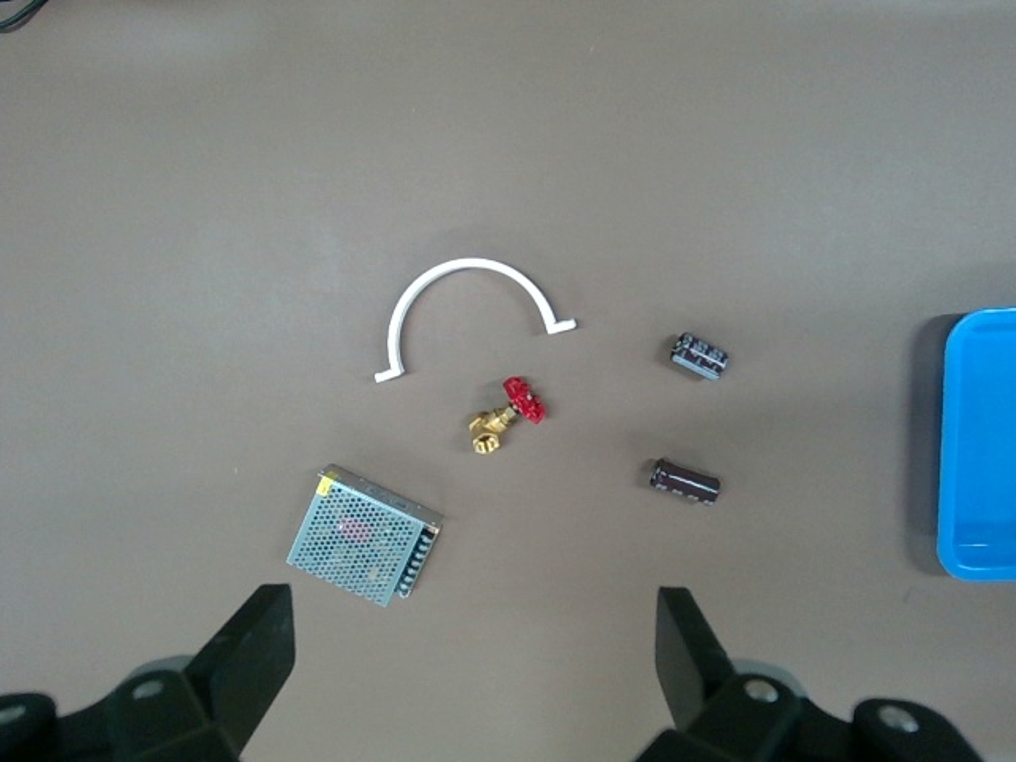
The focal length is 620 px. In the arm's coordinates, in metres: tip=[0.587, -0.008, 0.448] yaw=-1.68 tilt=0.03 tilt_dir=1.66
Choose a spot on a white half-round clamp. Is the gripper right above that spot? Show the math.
White half-round clamp: at (556, 326)
Spot straight below the gripper: (517, 410)
Gap right in the image ≈ 0.038 m
Gap up in the image ≈ 0.080 m
Image right, in the arm's axes = (cos(yaw), sin(yaw)) = (cos(-1.68), sin(-1.68)) = (-0.109, -0.994)
Image up, in the arm's axes = (-sin(yaw), cos(yaw)) = (0.994, -0.109)
Move = gap right × image right + gap up × image up = 0.038 × (-0.109, -0.994) + 0.080 × (0.994, -0.109) = (0.075, -0.046) m
Target = tip + move = (0.587, -0.008) + (0.075, -0.046) = (0.662, -0.054) m
Length of the move = √(0.075² + (-0.046)²) = 0.088 m
Lined up (within 0.02 m)? 0.088 ≥ 0.02, so no
